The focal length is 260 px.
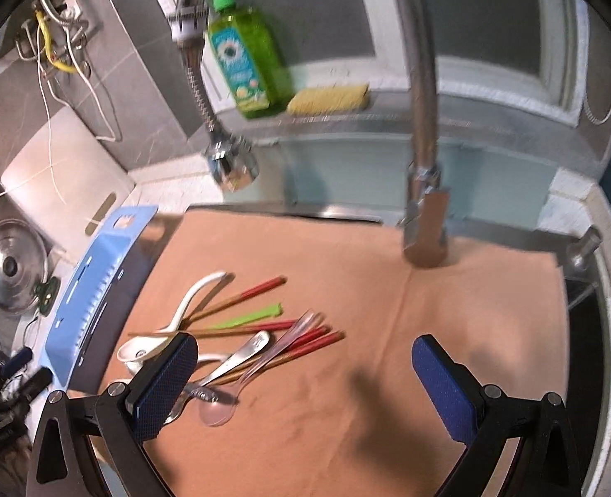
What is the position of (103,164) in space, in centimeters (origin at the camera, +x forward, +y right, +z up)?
(52.0, -55.8, 24.3)

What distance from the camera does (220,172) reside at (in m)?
0.241

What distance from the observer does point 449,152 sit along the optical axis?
23.2 cm

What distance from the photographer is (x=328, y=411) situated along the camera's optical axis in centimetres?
17.8

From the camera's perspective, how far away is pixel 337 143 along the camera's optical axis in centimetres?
27.9

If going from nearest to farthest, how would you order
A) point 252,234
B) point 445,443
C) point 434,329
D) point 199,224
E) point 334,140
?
point 445,443 → point 434,329 → point 334,140 → point 252,234 → point 199,224

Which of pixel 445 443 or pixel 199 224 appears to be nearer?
pixel 445 443

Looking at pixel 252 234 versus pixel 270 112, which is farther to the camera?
pixel 270 112

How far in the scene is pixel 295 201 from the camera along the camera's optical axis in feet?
1.234

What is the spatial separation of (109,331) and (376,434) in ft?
1.188

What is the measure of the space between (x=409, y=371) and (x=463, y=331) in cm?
6.0

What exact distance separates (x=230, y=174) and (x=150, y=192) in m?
0.459

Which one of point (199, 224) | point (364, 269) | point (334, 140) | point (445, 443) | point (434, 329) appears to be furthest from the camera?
point (199, 224)

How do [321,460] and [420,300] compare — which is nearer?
[321,460]

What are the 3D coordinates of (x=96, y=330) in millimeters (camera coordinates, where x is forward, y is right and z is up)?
(253, -290, -108)

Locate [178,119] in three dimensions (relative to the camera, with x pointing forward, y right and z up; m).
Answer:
(0.431, -0.258, 0.267)

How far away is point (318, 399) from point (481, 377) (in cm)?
14.1

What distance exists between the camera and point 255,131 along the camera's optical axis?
40.6 centimetres

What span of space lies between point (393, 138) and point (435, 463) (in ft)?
1.015

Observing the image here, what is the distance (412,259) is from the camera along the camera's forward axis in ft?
0.743

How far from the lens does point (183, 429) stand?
0.624 ft

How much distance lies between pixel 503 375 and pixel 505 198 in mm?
208

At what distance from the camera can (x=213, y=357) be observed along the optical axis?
0.224m
